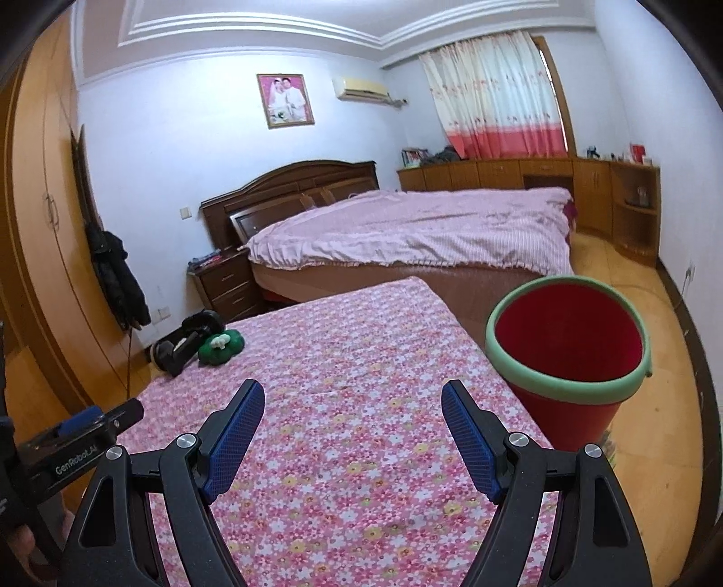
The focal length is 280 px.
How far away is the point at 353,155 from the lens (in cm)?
291.0

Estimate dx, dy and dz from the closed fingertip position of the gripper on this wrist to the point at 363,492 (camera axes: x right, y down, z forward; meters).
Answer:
(0.005, 0.114, 0.065)

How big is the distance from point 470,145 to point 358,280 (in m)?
2.79

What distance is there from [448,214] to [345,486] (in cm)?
141.7

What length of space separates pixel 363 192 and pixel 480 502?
10.330 feet

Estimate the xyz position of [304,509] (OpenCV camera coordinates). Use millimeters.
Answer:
(-42, 167, 187)

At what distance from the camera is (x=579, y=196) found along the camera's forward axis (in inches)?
76.71

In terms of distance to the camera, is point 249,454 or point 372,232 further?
point 372,232

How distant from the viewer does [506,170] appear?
96.75 inches

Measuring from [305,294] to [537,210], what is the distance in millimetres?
1323

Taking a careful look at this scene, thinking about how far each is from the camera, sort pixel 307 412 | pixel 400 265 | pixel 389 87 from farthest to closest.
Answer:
pixel 389 87
pixel 400 265
pixel 307 412

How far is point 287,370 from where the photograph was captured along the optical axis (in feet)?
1.25

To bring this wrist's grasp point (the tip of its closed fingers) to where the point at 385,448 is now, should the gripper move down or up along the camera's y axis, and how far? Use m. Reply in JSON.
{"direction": "down", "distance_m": 0.090}

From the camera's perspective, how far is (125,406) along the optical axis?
0.476 ft

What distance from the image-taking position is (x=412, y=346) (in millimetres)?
362

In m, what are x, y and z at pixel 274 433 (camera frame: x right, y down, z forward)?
(-0.089, 0.136, 0.275)

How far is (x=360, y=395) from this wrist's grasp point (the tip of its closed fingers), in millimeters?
185

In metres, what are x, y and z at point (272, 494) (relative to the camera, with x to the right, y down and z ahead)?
(-0.074, 0.166, 0.202)

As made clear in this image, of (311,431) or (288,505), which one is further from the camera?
(311,431)

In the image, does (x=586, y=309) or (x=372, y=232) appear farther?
(x=372, y=232)

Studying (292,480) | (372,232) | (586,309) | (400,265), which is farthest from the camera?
(372,232)

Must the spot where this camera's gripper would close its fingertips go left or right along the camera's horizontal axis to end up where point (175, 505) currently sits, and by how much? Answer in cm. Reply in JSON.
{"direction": "left", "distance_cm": 4.5}

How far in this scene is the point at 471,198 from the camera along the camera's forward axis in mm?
1764

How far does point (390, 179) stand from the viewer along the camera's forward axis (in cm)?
339.0

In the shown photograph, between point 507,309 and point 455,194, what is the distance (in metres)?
2.09

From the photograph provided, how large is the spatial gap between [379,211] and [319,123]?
57.49 inches

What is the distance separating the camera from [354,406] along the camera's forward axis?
0.29m
